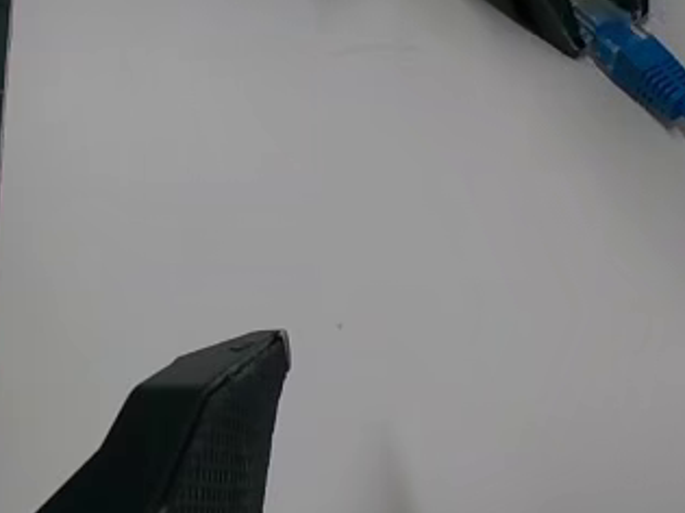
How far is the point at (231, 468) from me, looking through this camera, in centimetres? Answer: 8.1
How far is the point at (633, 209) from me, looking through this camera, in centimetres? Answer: 19.2
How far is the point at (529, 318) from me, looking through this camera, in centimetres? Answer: 18.2
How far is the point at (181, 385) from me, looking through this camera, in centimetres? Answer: 8.1
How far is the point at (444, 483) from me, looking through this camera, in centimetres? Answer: 16.8
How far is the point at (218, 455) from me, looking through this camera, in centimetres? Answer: 7.8
